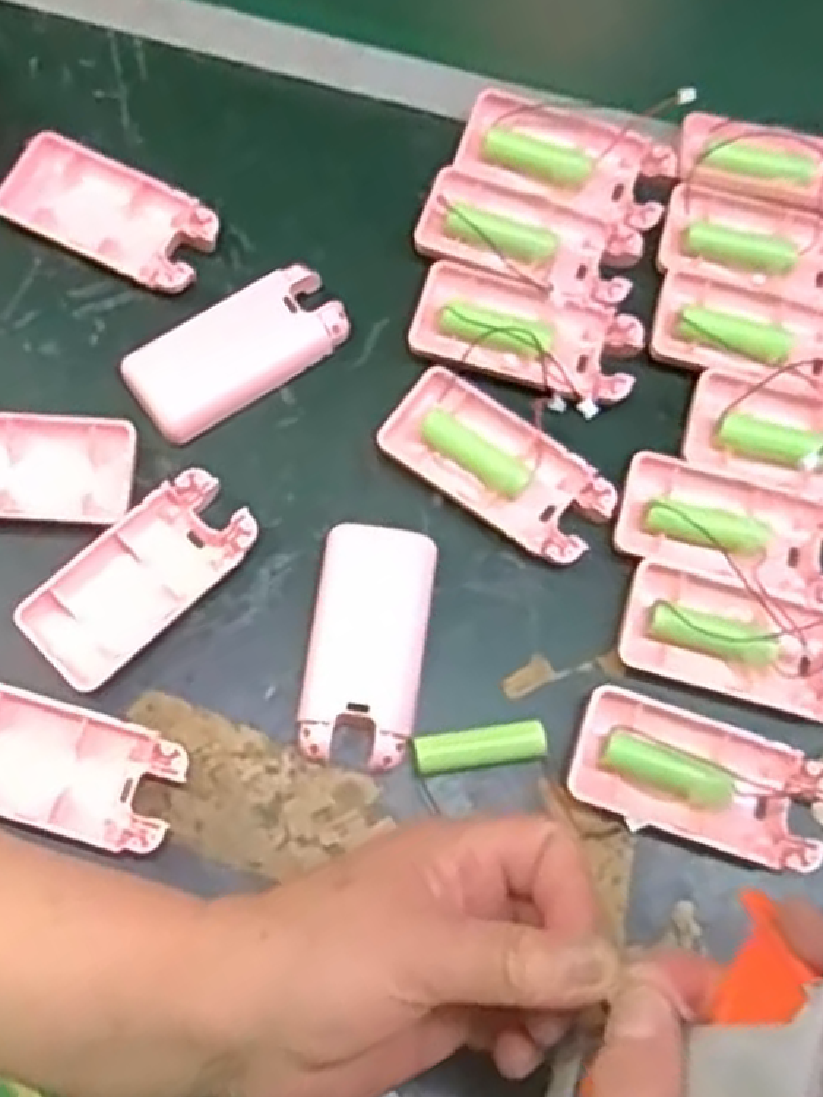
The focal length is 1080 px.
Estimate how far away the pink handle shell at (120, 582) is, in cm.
42.7
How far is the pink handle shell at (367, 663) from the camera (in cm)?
41.9
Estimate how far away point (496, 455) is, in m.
0.440
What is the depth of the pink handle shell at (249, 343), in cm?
46.0
